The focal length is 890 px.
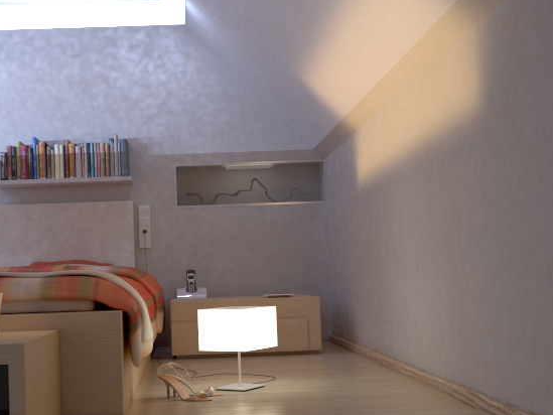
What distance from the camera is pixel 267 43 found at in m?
4.97

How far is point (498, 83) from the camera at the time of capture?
2.76m

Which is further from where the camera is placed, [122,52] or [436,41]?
[122,52]

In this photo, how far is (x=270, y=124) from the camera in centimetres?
616

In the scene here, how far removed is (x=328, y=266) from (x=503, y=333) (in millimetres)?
3333

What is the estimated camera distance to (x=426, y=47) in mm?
3378

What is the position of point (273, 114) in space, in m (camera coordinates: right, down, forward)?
(-0.02, -0.64, 6.17)

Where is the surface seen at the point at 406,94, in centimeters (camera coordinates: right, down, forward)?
(55, -48, 386)

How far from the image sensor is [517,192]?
263 centimetres

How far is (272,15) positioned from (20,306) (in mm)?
2117

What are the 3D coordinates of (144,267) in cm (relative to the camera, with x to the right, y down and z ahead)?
(-89, 41, 600)

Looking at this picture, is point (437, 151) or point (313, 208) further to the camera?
point (313, 208)

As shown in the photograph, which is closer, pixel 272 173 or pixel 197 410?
pixel 197 410

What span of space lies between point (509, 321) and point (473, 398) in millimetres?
407

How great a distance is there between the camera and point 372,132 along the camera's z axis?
4.57 metres

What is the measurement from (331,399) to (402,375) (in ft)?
2.55

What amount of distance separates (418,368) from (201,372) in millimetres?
1108

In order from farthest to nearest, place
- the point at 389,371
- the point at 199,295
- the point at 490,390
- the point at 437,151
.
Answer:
1. the point at 199,295
2. the point at 389,371
3. the point at 437,151
4. the point at 490,390

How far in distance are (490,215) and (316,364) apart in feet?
6.32

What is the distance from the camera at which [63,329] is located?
296 cm

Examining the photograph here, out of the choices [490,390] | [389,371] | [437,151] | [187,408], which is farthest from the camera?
[389,371]

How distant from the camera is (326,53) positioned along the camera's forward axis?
4.32 meters

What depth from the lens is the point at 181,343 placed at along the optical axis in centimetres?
505
